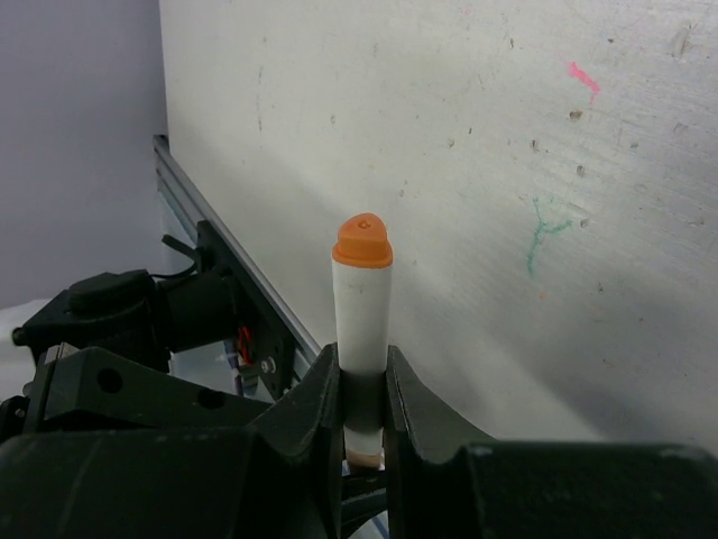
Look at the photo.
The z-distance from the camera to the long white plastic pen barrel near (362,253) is 9 cm.
